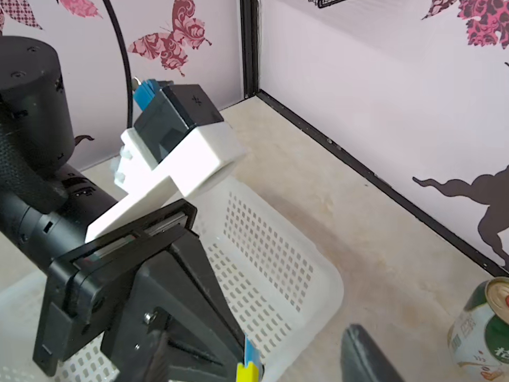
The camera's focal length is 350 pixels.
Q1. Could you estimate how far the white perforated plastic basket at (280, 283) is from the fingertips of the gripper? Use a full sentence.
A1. Measured from the fingertips, the white perforated plastic basket at (280, 283) is 40.7cm away.

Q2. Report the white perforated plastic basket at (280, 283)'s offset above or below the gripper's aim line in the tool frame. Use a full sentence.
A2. In the gripper's frame, the vertical correction needed to align with the white perforated plastic basket at (280, 283) is 28.6cm down.

